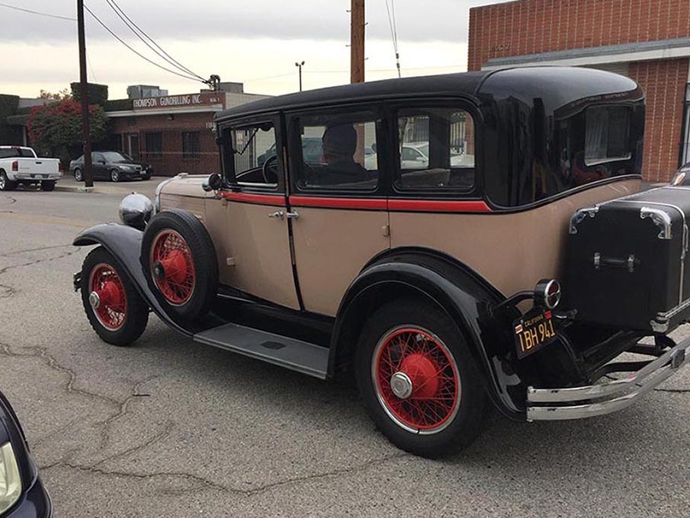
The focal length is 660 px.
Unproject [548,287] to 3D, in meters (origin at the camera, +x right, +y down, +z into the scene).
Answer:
(0.94, 0.13, 3.00)

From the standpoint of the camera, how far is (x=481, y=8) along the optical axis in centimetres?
1909

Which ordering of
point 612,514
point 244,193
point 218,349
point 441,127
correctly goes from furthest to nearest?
point 218,349, point 244,193, point 441,127, point 612,514

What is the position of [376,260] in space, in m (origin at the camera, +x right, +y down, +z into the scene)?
(0.17, 0.01, 3.68)

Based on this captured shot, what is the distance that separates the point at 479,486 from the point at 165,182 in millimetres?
3774

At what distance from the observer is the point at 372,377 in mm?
3599

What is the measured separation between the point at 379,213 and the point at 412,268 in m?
0.49

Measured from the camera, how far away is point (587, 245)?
3.16 meters

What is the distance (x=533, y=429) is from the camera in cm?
371

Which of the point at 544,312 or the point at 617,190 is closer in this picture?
the point at 544,312

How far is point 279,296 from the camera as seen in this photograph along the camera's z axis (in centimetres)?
445

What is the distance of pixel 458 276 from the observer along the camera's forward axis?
3262 mm

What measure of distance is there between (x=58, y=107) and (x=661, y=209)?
33753mm

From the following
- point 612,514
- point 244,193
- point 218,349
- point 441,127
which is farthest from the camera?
point 218,349

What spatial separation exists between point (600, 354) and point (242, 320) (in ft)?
7.98

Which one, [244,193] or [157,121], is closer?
[244,193]

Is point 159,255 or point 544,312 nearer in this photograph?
point 544,312

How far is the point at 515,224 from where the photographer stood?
10.4 feet

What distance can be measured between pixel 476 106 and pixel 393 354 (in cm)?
136

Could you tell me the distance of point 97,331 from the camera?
5489mm

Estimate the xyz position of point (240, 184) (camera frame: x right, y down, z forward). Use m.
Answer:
(-0.72, -0.52, 4.57)

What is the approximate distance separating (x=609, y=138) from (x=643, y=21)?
15.1 metres

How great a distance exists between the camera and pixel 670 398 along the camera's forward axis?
4.06 m
